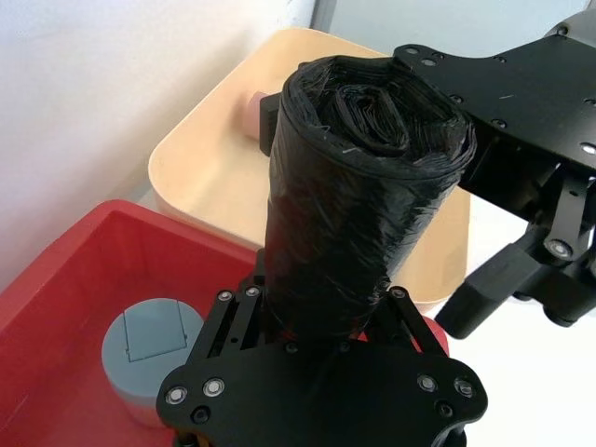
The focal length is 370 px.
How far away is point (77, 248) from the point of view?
20.6 centimetres

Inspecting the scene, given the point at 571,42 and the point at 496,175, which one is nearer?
the point at 496,175

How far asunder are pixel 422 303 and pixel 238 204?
201 mm

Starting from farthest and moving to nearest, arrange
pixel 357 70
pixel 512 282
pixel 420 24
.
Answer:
pixel 420 24 → pixel 357 70 → pixel 512 282

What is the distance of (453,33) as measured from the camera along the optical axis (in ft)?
1.965

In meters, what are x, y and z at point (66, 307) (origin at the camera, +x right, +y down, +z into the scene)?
(-0.137, 0.050, 0.216)

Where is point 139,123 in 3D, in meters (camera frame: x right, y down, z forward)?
(-0.136, -0.087, 0.313)

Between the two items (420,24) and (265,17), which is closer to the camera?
(265,17)

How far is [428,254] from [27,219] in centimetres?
31.9

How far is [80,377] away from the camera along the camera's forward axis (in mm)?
225

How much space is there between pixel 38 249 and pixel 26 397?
0.102 m

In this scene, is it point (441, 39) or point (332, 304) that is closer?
point (332, 304)

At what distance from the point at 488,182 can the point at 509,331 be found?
28.6cm

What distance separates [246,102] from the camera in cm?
42.7

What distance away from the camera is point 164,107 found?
33.9 centimetres

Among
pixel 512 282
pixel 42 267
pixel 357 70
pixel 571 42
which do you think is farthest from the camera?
pixel 42 267

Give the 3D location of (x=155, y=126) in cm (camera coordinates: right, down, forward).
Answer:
(-13.1, -9.1, 33.8)

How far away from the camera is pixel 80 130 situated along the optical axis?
10.09 inches

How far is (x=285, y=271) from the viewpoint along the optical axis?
0.349ft

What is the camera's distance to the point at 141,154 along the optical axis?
33.3cm

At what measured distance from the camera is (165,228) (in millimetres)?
232

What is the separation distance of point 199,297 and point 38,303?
10.5 cm

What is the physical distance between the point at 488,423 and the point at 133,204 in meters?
0.304
